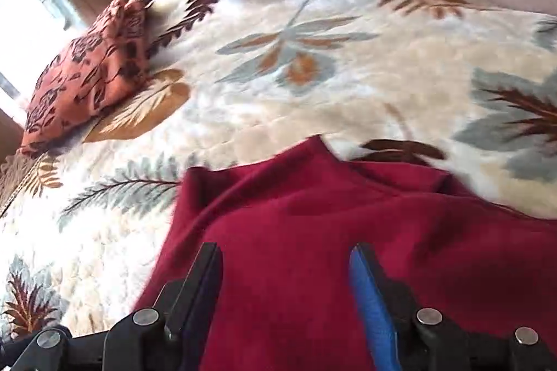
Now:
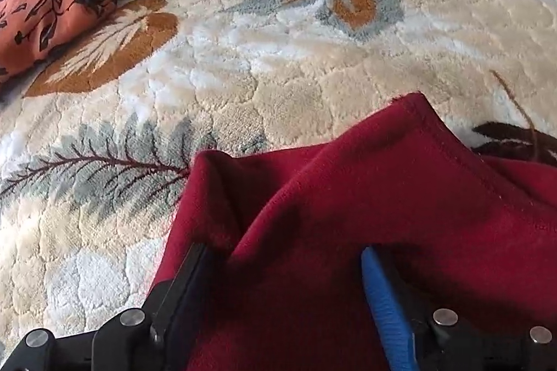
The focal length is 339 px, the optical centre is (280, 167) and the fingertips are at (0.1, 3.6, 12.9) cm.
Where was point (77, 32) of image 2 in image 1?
[121, 96]
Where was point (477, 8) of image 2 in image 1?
[392, 56]
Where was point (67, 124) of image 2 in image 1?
[119, 161]
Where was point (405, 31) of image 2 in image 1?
[332, 84]
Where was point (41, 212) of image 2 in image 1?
[102, 215]
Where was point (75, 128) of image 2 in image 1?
[125, 163]
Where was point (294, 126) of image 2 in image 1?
[253, 155]
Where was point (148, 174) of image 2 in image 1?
[171, 188]
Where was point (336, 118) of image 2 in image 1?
[277, 148]
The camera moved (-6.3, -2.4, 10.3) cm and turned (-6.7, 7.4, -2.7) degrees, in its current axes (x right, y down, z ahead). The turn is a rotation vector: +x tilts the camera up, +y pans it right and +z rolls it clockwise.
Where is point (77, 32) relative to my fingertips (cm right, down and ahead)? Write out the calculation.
Match in image 1: (121, 96)
Lens distortion: too large to triangulate
Depth ≈ 24.6 cm
Right of the camera ≈ -18.2 cm
Down from the camera ≈ -12.1 cm
Offset = (right, down, depth) − fingertips = (-18.2, -12.1, 24.6) − (0.1, 3.6, 12.9) = (-18.3, -15.7, 11.7) cm
Between the fingers? no
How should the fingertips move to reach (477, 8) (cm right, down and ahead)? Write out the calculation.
Match in image 1: (392, 56)
Lens distortion: too large to triangulate
Depth ≈ 18.2 cm
Right of the camera ≈ 13.3 cm
Down from the camera ≈ -10.7 cm
Offset = (right, down, depth) − fingertips = (13.3, -10.7, 18.2) − (0.1, 3.6, 12.9) = (13.2, -14.3, 5.3) cm
Between the fingers? no
